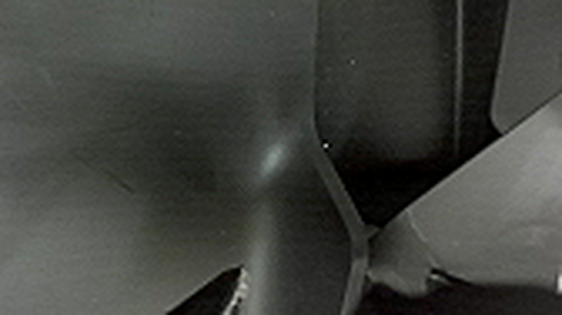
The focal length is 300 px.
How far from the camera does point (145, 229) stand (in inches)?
5.36

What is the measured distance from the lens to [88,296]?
130mm

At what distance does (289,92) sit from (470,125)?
8.03 inches

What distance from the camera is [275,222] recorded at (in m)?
0.162

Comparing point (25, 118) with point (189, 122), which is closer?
point (25, 118)

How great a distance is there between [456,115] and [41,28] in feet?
0.992

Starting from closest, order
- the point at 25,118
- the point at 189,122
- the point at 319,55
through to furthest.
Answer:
1. the point at 25,118
2. the point at 189,122
3. the point at 319,55

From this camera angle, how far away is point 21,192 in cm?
11.1

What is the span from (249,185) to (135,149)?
5.8cm

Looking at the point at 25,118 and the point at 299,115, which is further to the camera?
the point at 299,115

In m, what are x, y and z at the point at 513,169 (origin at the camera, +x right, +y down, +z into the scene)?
(0.093, 0.001, 0.117)

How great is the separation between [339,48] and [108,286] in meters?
0.196

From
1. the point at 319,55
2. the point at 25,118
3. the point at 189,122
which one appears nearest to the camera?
the point at 25,118

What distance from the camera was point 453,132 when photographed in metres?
0.277

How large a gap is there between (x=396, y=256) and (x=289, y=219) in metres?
0.057

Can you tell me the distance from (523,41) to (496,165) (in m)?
0.200

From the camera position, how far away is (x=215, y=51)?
0.457 feet

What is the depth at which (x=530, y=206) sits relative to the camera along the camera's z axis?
11.6 centimetres

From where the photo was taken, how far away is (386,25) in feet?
0.748

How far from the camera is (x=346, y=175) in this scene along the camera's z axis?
236 millimetres

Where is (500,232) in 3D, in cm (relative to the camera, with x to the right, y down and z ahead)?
(9.2, 2.8, 12.2)

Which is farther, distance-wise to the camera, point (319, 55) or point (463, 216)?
point (319, 55)

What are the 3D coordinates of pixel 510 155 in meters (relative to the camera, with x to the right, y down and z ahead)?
(0.092, -0.004, 0.117)
